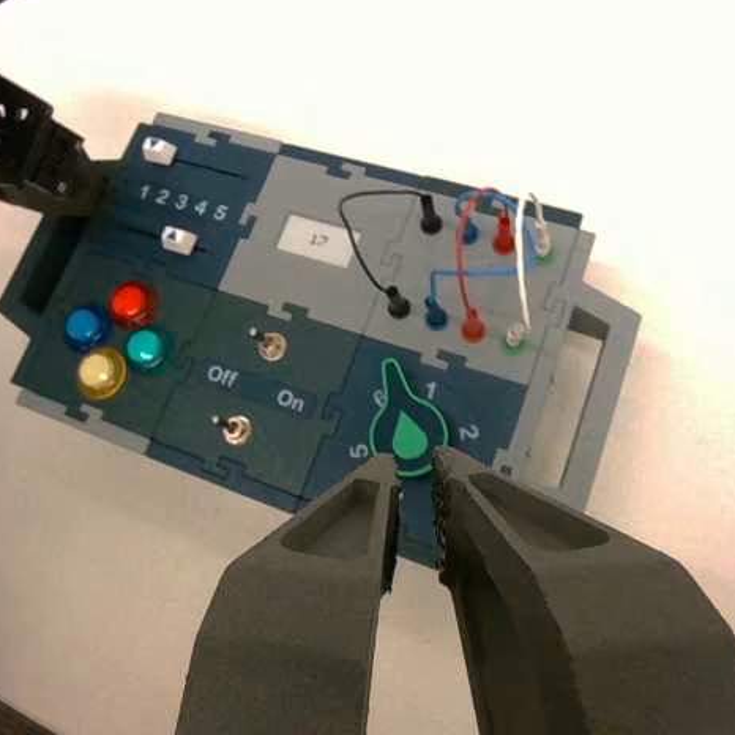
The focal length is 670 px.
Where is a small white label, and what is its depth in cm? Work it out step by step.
Position in the image: (313, 238)
Edges: (283, 230), (350, 249)
Apparent span = sqrt((350 - 283)^2 + (249 - 230)^2) = 70 px
Physical span: about 4.4 cm
Depth = focal length * physical span / apparent span = 670 * 4.4 / 70 = 42.1 cm
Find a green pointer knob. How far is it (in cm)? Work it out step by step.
Position in the image: (410, 428)
Edges: (370, 446), (425, 400)
Apparent span = sqrt((425 - 370)^2 + (446 - 400)^2) = 72 px
Physical span: about 3.8 cm
Depth = focal length * physical span / apparent span = 670 * 3.8 / 72 = 35.4 cm
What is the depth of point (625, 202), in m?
0.473
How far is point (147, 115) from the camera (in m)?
0.572
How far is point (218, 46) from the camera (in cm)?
57.9
